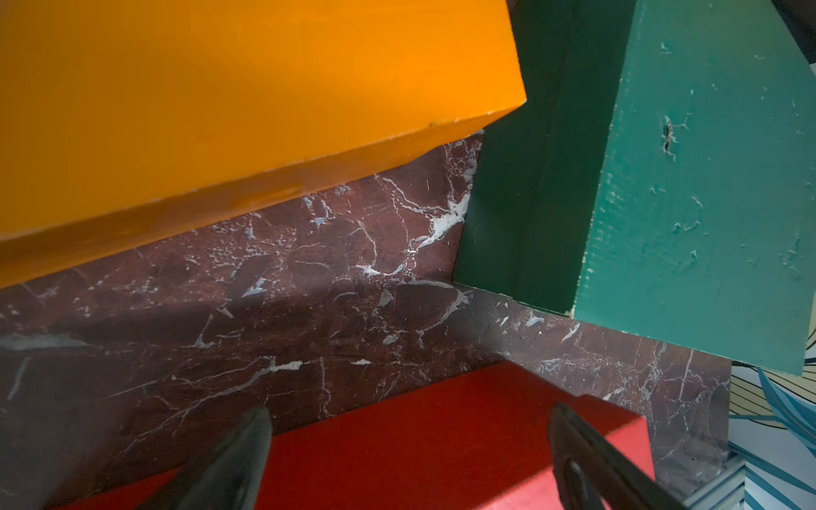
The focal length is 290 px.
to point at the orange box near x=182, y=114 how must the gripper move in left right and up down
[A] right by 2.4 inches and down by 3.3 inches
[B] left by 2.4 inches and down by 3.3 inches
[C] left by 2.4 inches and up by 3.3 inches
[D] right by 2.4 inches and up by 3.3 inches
C
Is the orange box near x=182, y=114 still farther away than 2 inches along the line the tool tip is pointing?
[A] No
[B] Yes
A
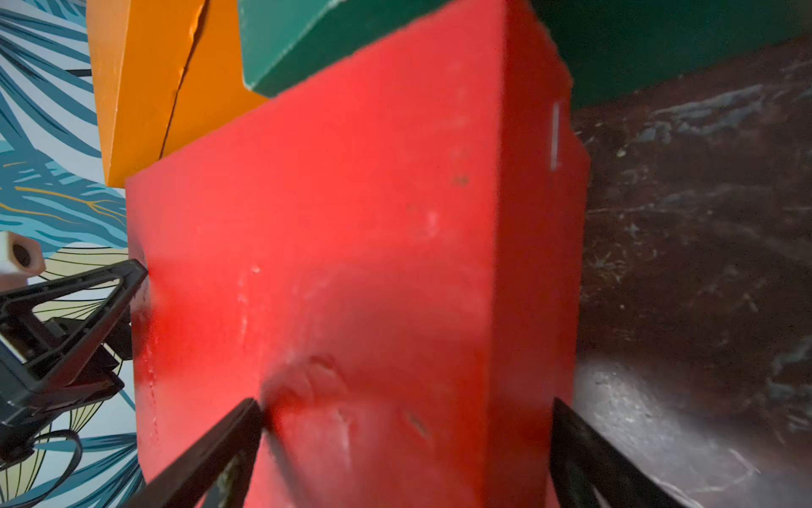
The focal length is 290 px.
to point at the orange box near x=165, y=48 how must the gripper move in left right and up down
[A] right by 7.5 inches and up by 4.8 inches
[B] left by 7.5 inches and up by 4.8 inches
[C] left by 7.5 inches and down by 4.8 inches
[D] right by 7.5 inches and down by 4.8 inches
B
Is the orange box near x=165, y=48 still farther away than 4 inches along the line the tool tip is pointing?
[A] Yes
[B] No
A
